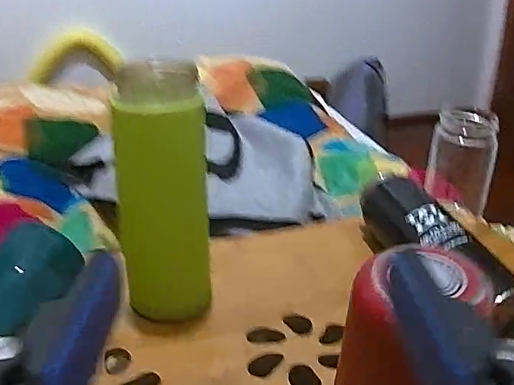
After a vertical flip (top swapped with bottom), which half of the image would the teal mug be in, left or right?
Answer:
Left
Working right-to-left across the frame, which of the teal mug and the tall green bottle seen at x=160, y=193 gets handled last, the tall green bottle seen at x=160, y=193 or the teal mug?
Answer:
The teal mug
If x-coordinates increased from the right edge toward the left edge, would the tall green bottle seen at x=160, y=193 have a lower x-coordinate than the red cup?
Answer:
No
Working up from the photo's lower edge, would the tall green bottle seen at x=160, y=193 be met later than the red cup?
Answer:
Yes
With focus locked on the red cup, does the tall green bottle seen at x=160, y=193 sit in front of the focus or behind the focus?
Answer:
Behind the focus
